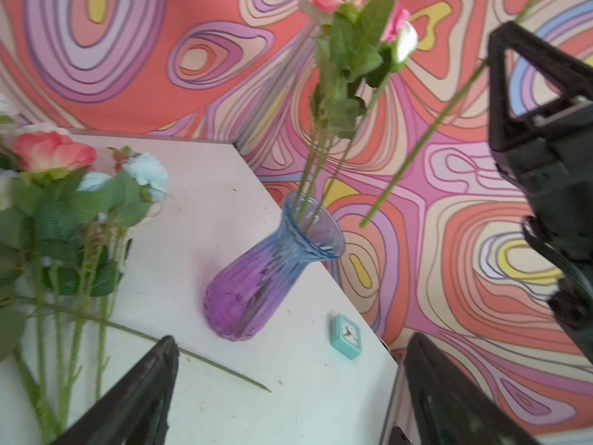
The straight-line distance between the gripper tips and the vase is 270 mm.
